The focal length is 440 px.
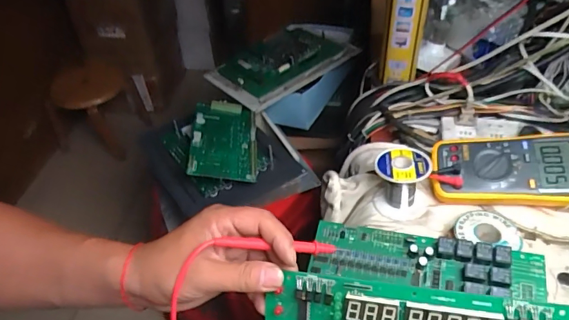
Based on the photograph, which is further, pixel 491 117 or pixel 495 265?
pixel 491 117

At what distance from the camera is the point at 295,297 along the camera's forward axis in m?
0.34

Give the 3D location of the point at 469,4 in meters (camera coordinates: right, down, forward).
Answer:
(0.319, -0.268, 0.758)

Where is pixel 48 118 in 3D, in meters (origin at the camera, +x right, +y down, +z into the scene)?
(-0.830, -0.147, 1.549)

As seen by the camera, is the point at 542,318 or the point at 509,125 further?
the point at 509,125

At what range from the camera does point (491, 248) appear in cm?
43.3

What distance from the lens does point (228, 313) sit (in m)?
1.02

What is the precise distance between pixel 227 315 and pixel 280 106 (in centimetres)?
49.8

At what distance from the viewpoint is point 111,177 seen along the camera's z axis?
1.63 metres

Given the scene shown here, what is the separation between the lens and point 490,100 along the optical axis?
65.3cm

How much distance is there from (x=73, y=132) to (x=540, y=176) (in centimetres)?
149.0

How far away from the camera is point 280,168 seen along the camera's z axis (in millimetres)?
817

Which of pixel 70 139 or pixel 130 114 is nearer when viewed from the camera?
pixel 70 139

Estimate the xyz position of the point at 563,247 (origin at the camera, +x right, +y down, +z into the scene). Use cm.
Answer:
(30.7, 9.6, 48.5)

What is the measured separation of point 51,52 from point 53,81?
0.10m

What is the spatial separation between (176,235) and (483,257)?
0.964 ft

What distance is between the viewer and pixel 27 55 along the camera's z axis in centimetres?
144.5

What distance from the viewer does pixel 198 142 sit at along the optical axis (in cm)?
78.0

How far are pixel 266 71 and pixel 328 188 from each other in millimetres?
444

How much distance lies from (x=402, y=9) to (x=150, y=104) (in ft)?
4.16

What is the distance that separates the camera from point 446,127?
2.115ft

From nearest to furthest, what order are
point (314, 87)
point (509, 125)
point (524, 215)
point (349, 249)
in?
1. point (349, 249)
2. point (524, 215)
3. point (509, 125)
4. point (314, 87)

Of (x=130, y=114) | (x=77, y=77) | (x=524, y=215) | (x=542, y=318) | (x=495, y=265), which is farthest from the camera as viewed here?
(x=130, y=114)
